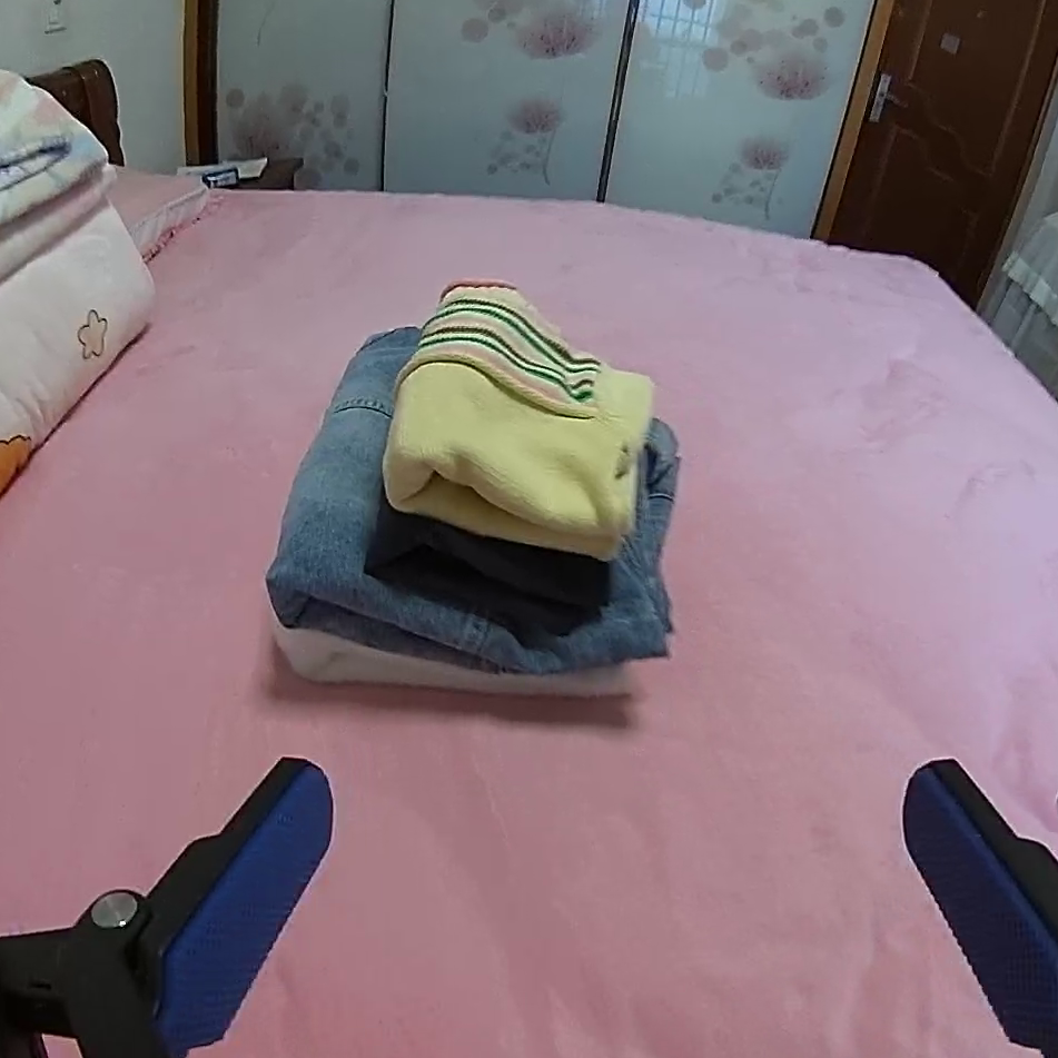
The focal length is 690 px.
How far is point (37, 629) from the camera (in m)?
0.420
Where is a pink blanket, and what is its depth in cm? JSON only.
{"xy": [725, 819], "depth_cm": 42.5}
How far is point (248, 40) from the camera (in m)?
1.414
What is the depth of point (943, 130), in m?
2.156
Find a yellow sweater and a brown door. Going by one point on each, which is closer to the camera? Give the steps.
Yellow sweater: at (514, 463), depth ~ 37.5 cm
Brown door: at (948, 51), depth ~ 189.4 cm
Compare the depths: 37.5 < 189.4
Answer: yellow sweater
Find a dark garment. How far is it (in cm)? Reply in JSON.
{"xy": [492, 574], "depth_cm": 40.0}
